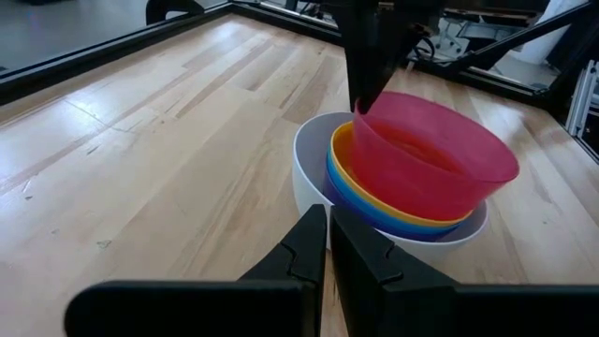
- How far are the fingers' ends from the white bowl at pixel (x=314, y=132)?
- roughly 16.3 cm
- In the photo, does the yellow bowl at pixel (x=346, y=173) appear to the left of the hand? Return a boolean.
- false
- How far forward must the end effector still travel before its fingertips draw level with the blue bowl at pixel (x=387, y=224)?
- roughly 7.0 cm
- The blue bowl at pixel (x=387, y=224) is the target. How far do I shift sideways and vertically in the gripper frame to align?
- right: 4.3 cm, down: 4.0 cm
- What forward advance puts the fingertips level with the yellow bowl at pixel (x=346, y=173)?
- roughly 9.7 cm
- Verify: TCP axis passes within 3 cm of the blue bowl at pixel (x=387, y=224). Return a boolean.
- false
